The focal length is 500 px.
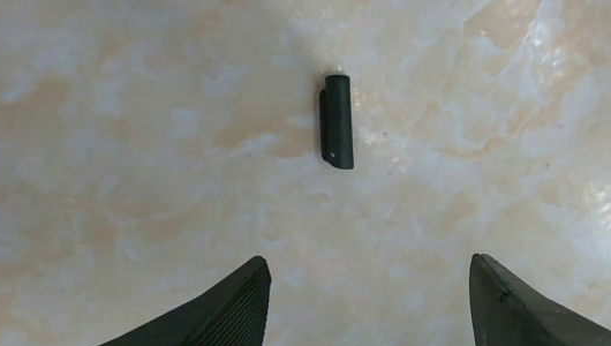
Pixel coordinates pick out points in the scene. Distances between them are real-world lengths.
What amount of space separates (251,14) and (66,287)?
153 millimetres

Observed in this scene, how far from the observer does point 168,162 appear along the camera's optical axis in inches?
9.13

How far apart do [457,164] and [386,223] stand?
0.047 meters

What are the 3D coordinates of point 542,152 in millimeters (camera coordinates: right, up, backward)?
(125, 11, -250)

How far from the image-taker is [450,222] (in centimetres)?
25.7

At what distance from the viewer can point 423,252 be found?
10.30 inches

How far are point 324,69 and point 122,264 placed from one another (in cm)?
13.2

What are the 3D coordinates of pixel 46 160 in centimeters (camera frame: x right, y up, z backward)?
(-10.9, 0.5, -22.7)

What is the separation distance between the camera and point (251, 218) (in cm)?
24.5

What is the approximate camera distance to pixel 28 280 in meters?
0.243

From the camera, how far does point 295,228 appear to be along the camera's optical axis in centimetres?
24.9

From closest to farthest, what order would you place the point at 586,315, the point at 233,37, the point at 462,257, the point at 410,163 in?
the point at 233,37 < the point at 410,163 < the point at 462,257 < the point at 586,315

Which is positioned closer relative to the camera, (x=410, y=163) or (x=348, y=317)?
(x=410, y=163)

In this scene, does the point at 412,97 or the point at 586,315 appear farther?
the point at 586,315

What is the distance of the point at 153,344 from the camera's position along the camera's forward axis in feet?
0.268

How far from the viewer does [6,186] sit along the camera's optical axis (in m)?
0.228

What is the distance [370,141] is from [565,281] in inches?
6.09

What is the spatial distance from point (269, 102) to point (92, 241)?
0.340ft

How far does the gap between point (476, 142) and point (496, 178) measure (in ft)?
0.079

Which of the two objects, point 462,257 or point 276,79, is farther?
point 462,257

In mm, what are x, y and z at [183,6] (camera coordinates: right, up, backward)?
(-48, 67, -212)

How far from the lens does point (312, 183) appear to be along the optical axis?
0.795 feet

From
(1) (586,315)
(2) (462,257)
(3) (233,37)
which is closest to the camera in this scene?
(3) (233,37)
